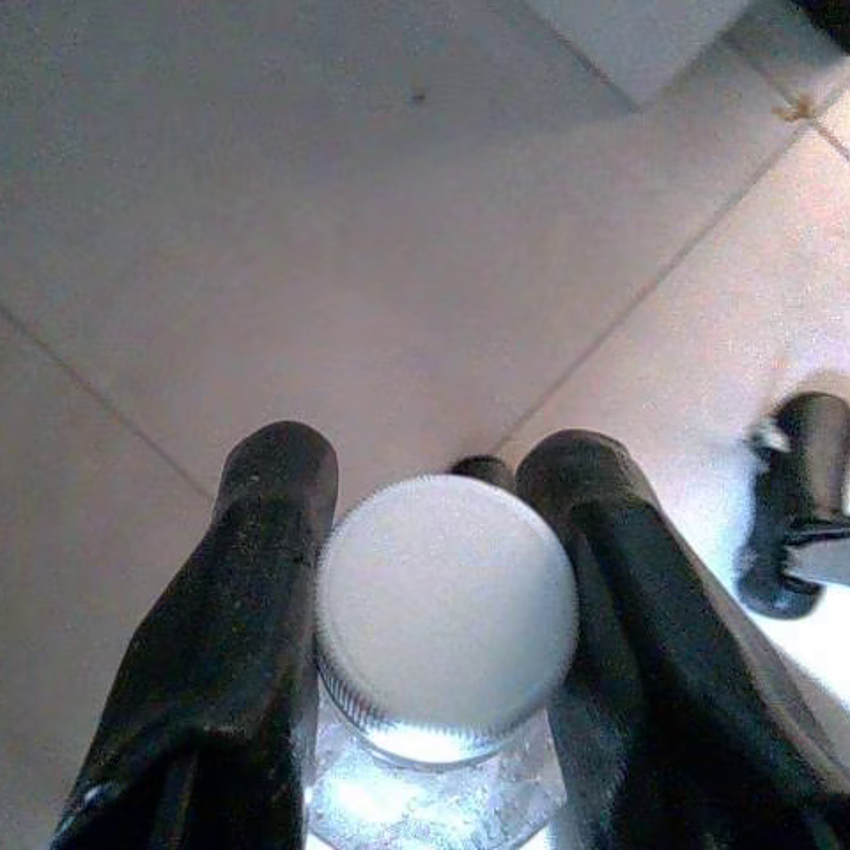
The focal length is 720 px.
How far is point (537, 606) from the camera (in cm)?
7.3
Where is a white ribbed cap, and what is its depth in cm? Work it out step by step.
Location: (447, 602)
Edges: (343, 711), (537, 517)
Size in pixels = √((537 - 343)² + (711 - 517)²) = 274 px
True size ≈ 2.8 cm
Depth = focal length × true size / size in pixels = 720 × 2.8 / 274 = 7.4 cm
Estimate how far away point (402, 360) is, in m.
0.622
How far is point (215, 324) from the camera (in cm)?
63.8
